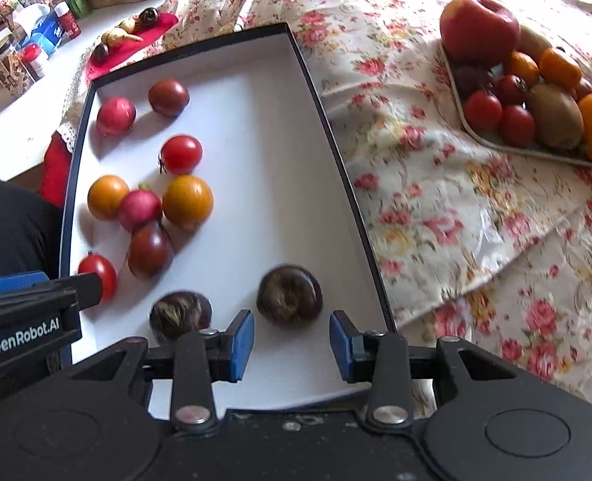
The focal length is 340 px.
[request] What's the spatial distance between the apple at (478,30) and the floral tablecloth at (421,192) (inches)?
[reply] 6.0 inches
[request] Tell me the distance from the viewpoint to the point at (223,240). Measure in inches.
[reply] 9.3 inches
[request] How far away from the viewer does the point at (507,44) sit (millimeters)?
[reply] 206 millimeters
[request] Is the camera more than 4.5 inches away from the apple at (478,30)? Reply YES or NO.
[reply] YES
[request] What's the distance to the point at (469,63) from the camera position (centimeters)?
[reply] 23.4 centimeters
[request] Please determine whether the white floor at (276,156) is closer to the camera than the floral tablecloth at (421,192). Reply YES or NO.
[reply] NO
